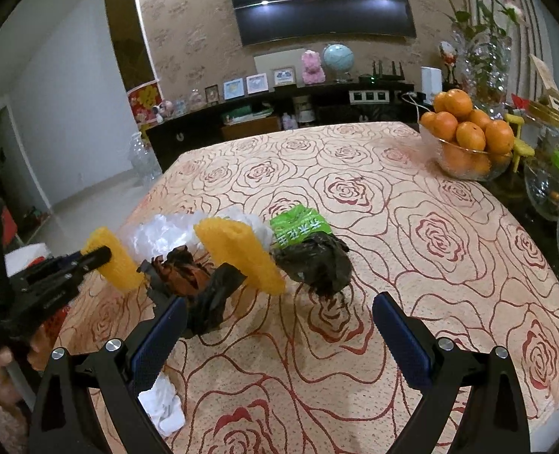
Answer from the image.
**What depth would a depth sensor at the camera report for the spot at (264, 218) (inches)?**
11.8 inches

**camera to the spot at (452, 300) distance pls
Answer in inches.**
6.1 inches

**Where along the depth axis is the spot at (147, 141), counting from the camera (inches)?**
65.2 inches

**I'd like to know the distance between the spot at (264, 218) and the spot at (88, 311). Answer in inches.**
10.9 inches

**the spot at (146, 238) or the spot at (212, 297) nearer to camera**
The spot at (212, 297)

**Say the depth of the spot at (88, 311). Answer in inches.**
8.5 inches

